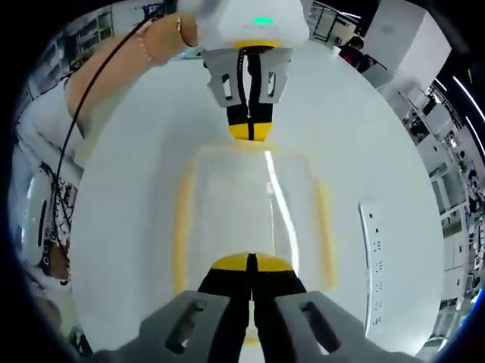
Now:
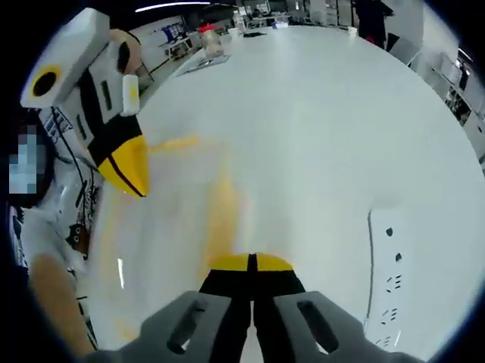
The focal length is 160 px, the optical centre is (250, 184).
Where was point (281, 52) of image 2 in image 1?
hidden
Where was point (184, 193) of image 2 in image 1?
[234, 187]
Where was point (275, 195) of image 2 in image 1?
[309, 190]
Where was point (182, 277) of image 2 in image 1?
hidden
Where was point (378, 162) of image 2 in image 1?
[361, 173]
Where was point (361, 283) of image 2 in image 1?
[361, 244]
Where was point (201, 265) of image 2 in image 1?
[266, 248]
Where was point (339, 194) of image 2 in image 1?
[343, 191]
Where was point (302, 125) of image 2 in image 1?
[316, 141]
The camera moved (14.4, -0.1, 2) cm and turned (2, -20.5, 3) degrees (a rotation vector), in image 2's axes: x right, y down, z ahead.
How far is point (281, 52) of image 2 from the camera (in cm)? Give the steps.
Same point in image 1: hidden, so can't triangulate
Depth by eye ≈ 38.7 cm
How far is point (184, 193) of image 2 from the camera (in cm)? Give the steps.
Same point in image 1: (234, 187)
Lens distortion: small
Corrected for the turn = (234, 187) rotated by (-2, 20.5, -3) degrees = (293, 192)
Parallax in x = 293 - 184 = 109 px
Pixels from centre = 293 - 250 = 43 px
Depth = (focal length · move right - pixels from centre · move ahead) / parallax = (160 · 14.4 - 43 · 2) / 109 = (2304 - 86) / 109 = 2218 / 109 = 20.3 cm
